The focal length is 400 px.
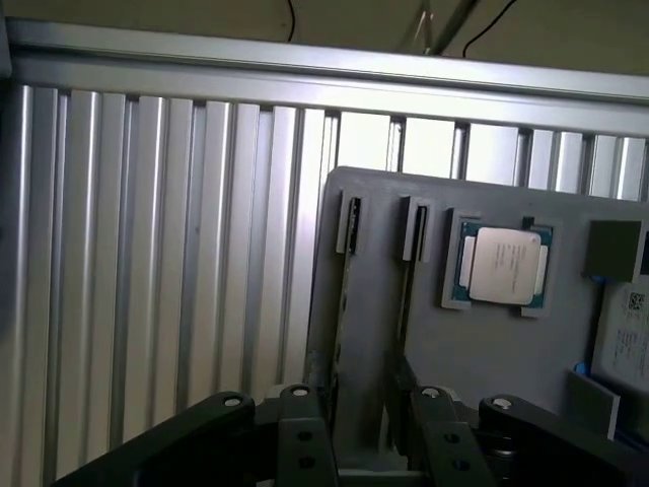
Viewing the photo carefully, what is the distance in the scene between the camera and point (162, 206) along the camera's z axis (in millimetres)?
243

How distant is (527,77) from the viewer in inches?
9.50

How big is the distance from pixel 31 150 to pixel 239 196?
128mm

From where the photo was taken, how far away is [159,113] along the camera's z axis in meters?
0.238

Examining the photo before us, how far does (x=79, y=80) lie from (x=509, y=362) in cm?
31.0

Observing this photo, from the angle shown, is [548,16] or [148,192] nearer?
[148,192]

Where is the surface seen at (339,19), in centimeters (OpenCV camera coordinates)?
(4.1, -60.8, 105.5)

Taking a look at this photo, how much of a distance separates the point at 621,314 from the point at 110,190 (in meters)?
0.305

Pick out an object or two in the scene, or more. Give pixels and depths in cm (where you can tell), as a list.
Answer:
- flat grey plastic holder [478,355]: 24.2 cm
- ribbed aluminium table [152,254]: 24.3 cm
- ram [347,295]

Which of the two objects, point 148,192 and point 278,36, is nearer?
point 148,192

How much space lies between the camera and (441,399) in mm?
105

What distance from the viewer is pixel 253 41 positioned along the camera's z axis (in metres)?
0.236

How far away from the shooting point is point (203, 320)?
246mm

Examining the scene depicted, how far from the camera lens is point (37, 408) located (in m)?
0.245

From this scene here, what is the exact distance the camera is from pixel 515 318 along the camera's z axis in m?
0.241

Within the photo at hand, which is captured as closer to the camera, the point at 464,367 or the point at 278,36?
the point at 464,367

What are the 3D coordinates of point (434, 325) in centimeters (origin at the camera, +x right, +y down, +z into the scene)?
(6.7, 4.6, 24.1)

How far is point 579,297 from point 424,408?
0.636ft
